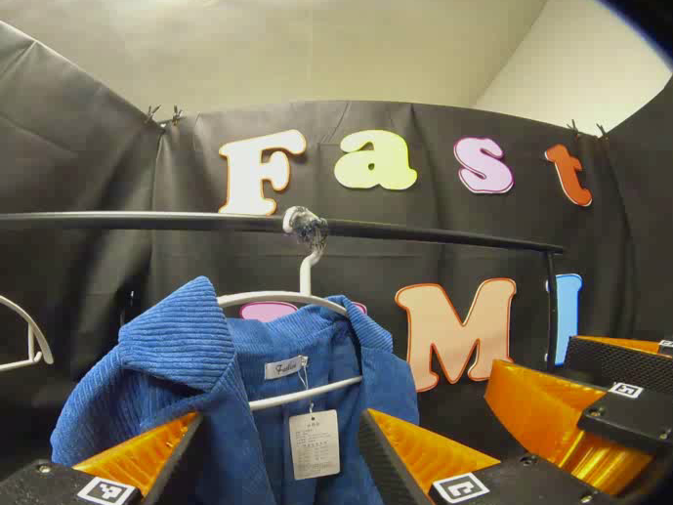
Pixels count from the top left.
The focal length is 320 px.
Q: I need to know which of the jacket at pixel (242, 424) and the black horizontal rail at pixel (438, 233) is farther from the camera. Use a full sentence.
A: Comparing how far the jacket at pixel (242, 424) and the black horizontal rail at pixel (438, 233) are from the camera, the farther is the black horizontal rail.
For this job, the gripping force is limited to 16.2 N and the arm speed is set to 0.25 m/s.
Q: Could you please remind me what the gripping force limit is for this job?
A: The gripping force is limited to 16.2 N.
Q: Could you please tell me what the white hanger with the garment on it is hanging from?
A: The white hanger is hanging from the horizontal rail in front of the black backdrop.
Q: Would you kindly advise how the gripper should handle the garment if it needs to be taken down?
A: Hold the hanger near its hook and lift it gently off the rail, taking care not to snag the paper tag.
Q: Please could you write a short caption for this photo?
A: A blue corduroy garment hangs on a rail before a black backdrop decorated with colourful letters.
